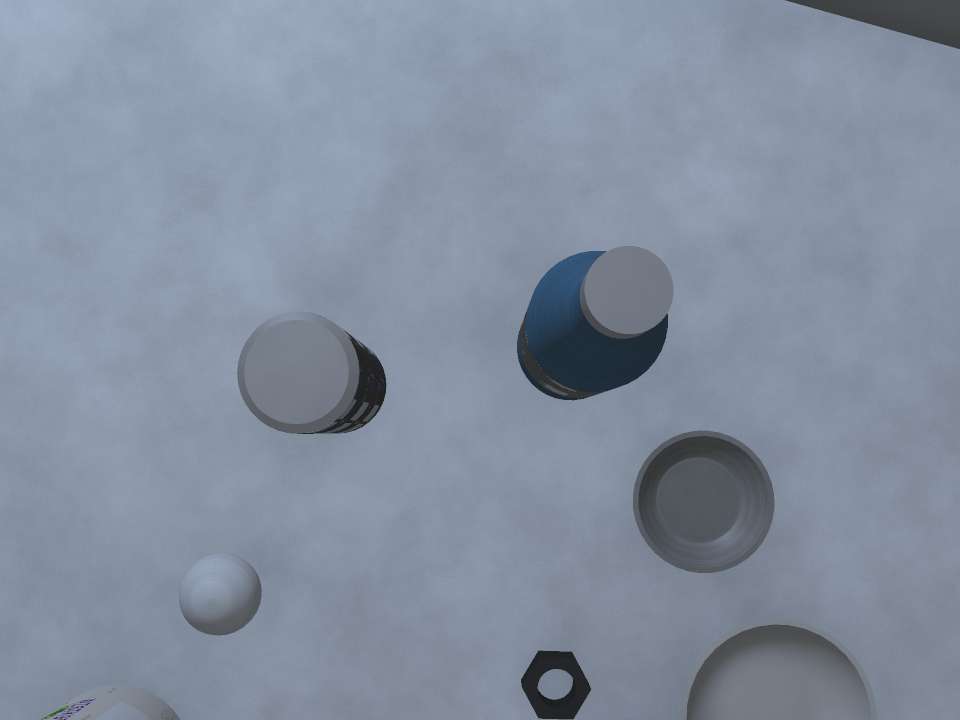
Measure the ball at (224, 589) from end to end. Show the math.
Physical size ≈ 4.2 cm
Edge pixels: (190, 624), (249, 564)
Size in pixels = √((249 - 190)² + (624 - 564)²) = 84 px
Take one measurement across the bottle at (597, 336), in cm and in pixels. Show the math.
Physical size ≈ 5.8 cm
Edge pixels: (585, 252), (606, 390)
Size in pixels = √((606 - 585)² + (390 - 252)²) = 140 px
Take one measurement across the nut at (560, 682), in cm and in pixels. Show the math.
Physical size ≈ 3.2 cm
Edge pixels: (528, 699), (582, 671)
Size in pixels = √((582 - 528)² + (699 - 671)²) = 61 px
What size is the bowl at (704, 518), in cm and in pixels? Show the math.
Physical size ≈ 7.6 cm
Edge pixels: (704, 431), (704, 572)
Size in pixels = 572 - 431 = 141 px
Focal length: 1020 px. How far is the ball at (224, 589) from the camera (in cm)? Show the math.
Depth = focal length × physical size / size in pixels = 1020 × 4.2 / 84 = 51.0 cm
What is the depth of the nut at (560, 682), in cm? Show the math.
Depth = focal length × physical size / size in pixels = 1020 × 3.2 / 61 = 53.5 cm
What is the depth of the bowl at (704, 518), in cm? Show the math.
Depth = focal length × physical size / size in pixels = 1020 × 7.6 / 141 = 55.0 cm
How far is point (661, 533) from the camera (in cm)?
56.0
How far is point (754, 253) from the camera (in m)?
0.578
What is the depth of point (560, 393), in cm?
51.6
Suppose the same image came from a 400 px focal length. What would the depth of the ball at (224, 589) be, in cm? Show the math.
Depth = focal length × physical size / size in pixels = 400 × 4.2 / 84 = 20.0 cm
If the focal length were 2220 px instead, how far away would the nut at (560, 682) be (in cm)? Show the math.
Depth = focal length × physical size / size in pixels = 2220 × 3.2 / 61 = 116.5 cm
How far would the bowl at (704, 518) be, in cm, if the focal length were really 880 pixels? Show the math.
Depth = focal length × physical size / size in pixels = 880 × 7.6 / 141 = 47.4 cm
